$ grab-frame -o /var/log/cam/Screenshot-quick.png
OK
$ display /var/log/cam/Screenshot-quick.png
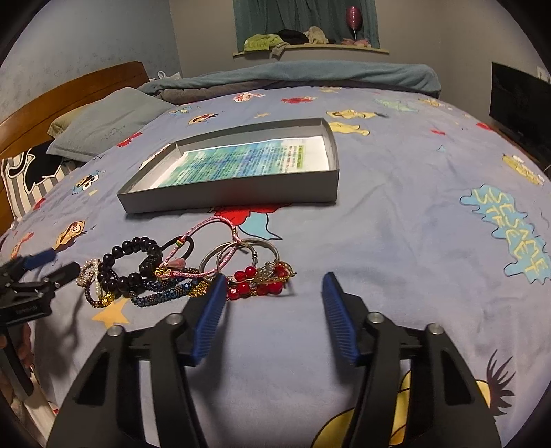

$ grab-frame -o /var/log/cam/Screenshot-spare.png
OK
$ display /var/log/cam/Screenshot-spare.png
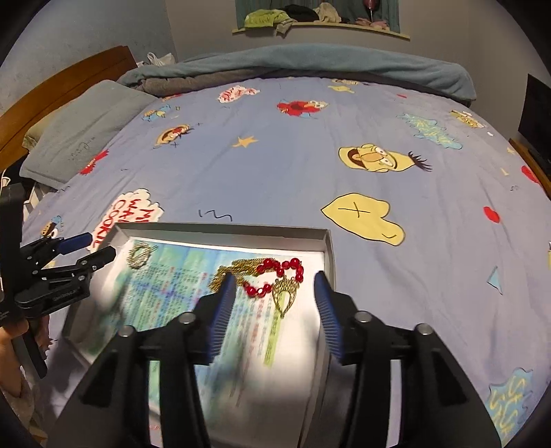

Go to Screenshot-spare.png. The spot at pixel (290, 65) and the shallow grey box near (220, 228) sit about 841 millimeters from each other.
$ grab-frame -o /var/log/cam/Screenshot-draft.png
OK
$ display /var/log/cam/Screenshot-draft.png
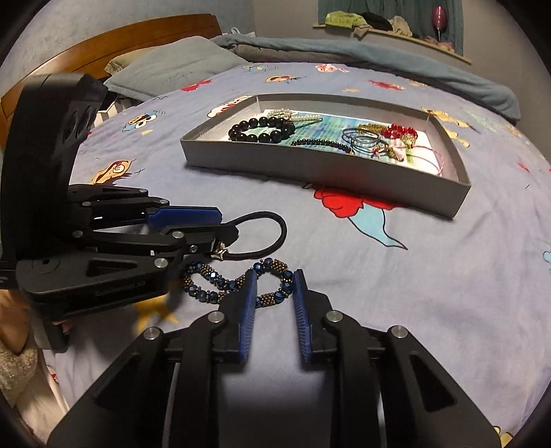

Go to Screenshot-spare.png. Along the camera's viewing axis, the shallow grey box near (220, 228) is 211 millimeters out.
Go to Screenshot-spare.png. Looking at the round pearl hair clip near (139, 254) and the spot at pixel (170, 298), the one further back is the round pearl hair clip near (139, 254).
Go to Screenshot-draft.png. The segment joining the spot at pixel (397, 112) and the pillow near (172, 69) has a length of 882 millimeters.
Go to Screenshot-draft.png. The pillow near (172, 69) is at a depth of 640 millimeters.
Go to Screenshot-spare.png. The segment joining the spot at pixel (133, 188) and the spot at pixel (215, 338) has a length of 391 millimeters.
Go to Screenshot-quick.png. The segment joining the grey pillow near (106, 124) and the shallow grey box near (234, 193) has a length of 950 millimeters.
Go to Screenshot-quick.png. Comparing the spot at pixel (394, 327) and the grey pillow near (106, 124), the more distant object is the grey pillow near (106, 124).
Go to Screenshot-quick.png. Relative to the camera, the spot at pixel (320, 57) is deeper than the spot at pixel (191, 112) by 844 millimeters.
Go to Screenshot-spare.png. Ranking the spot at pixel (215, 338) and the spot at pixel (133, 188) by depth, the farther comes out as the spot at pixel (133, 188).
